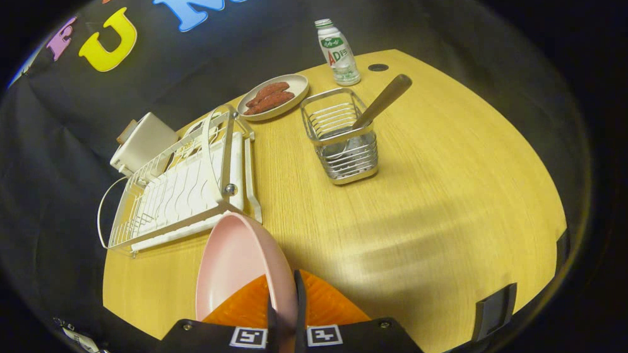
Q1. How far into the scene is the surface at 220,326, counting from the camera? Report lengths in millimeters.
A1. 55 millimeters

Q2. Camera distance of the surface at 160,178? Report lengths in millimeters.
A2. 468 millimeters

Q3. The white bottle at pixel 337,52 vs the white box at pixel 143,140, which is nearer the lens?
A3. The white bottle

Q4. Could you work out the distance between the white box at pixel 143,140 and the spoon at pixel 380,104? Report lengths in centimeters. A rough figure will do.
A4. 62 centimeters

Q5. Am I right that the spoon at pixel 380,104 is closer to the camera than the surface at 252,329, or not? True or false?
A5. False

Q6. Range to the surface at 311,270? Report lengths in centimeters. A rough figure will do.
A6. 21 centimeters

